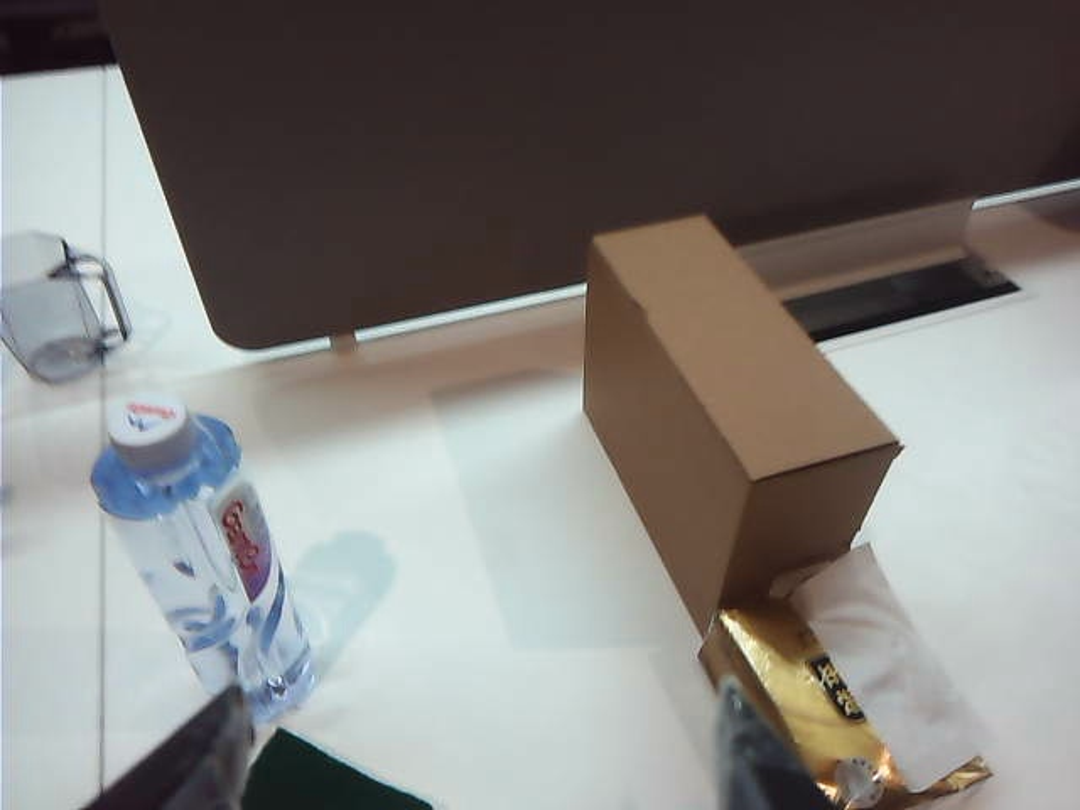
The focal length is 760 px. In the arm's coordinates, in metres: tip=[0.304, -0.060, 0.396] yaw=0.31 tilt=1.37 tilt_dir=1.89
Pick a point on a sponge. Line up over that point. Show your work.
Sponge: at (329, 780)
Where the gripper would land: below the picture
Offset right in the picture ≈ -0.121 m
Offset up in the picture ≈ 0.136 m
Picture right, in the arm's axes = (cos(yaw), sin(yaw)) = (cos(0.31), sin(0.31)) = (0.952, 0.305)
Picture up, in the arm's axes = (-sin(yaw), cos(yaw)) = (-0.305, 0.952)
Move = offset right * picture right + offset up * picture up = -0.121 * (0.952, 0.305) + 0.136 * (-0.305, 0.952) = (-0.157, 0.093) m
Target = tip + move = (0.304, -0.060) + (-0.157, 0.093) = (0.147, 0.033) m
Distance to move = sqrt((-0.157)^2 + 0.093^2) = 0.182 m
Lined up before moving (within 0.02 m)? 0.182 >= 0.02, so no
